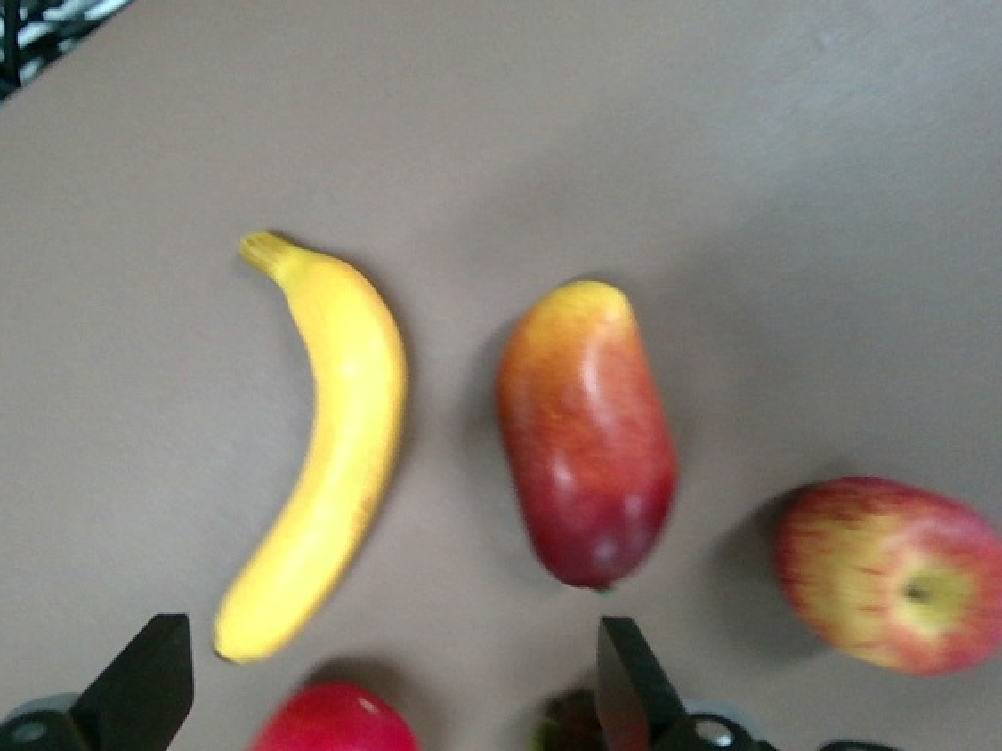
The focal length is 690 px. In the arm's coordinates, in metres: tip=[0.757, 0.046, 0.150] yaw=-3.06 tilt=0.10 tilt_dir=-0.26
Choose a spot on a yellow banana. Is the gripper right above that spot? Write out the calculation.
Yellow banana: pixel (344, 321)
Going straight down, the gripper lands at: (449, 509)
Offset right in the image ~ -0.038 m
Offset up in the image ~ 0.084 m
Image right, in the arm's axes = (cos(yaw), sin(yaw)) = (cos(-3.06), sin(-3.06)) = (-0.997, -0.082)
Image up, in the arm's axes = (-sin(yaw), cos(yaw)) = (0.082, -0.997)
Move = offset right * image right + offset up * image up = -0.038 * (-0.997, -0.082) + 0.084 * (0.082, -0.997) = (0.045, -0.081) m
New position = tip + move = (0.757, 0.046) + (0.045, -0.081) = (0.802, -0.035) m
Distance to move = sqrt(0.045**2 + (-0.081)**2) = 0.093 m
Lined up (within 0.02 m)? 0.093 >= 0.02, so no
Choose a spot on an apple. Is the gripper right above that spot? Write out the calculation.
Apple: pixel (888, 566)
Going straight down, the gripper lands at: (449, 509)
Offset right in the image ~ 0.160 m
Offset up in the image ~ -0.006 m
Image right, in the arm's axes = (cos(yaw), sin(yaw)) = (cos(-3.06), sin(-3.06)) = (-0.997, -0.082)
Image up, in the arm's axes = (-sin(yaw), cos(yaw)) = (0.082, -0.997)
Move = offset right * image right + offset up * image up = 0.160 * (-0.997, -0.082) + (-0.006) * (0.082, -0.997) = (-0.160, -0.007) m
New position = tip + move = (0.757, 0.046) + (-0.160, -0.007) = (0.597, 0.039) m
Distance to move = sqrt((-0.160)**2 + (-0.007)**2) = 0.160 m
Lined up (within 0.02 m)? 0.160 >= 0.02, so no
